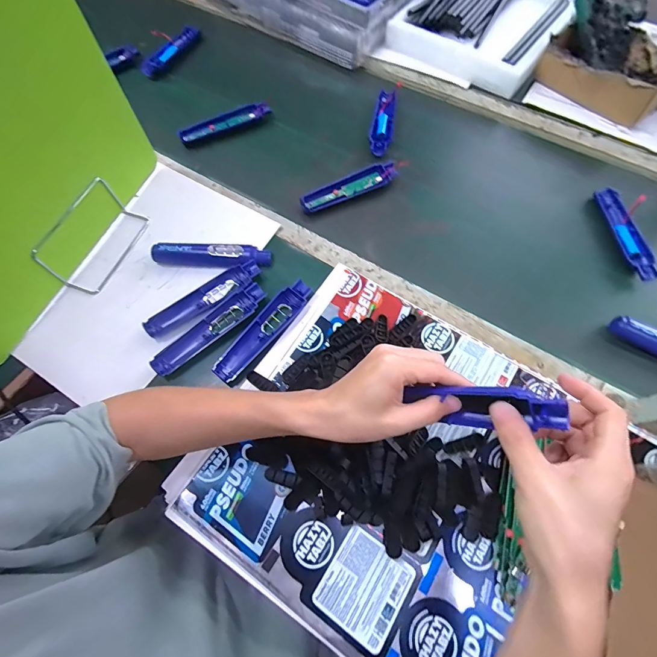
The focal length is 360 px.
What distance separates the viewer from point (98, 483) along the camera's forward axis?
1.057ft

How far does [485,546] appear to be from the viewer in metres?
0.382

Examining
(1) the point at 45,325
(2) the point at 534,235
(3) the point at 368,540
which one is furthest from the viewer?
(2) the point at 534,235

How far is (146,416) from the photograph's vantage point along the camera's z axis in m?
0.333

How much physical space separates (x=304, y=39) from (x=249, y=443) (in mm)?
832

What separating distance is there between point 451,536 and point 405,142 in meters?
0.595

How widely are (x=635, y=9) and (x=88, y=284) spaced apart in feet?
3.567

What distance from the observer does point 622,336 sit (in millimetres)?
483

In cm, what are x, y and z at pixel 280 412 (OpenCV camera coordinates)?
(-4.2, 7.5, 31.7)

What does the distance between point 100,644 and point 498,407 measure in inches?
13.38

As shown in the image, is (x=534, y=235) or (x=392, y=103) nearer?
(x=534, y=235)

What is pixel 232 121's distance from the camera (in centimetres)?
65.1

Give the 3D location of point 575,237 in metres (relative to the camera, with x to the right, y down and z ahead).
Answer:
(0.396, -0.147, 0.573)

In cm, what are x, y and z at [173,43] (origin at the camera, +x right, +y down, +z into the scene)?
(-32.7, -59.9, 75.2)

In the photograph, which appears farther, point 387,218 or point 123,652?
point 387,218

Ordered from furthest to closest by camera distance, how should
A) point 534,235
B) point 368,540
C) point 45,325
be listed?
point 534,235 → point 45,325 → point 368,540

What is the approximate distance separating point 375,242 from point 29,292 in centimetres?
52.1

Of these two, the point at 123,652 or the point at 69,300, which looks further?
the point at 69,300

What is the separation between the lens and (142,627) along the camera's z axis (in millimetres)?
296

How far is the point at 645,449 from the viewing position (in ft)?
1.380

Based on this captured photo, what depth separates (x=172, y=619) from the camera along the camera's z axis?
0.332 meters

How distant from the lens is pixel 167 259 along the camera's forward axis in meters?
0.530

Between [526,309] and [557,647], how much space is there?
41.2 cm
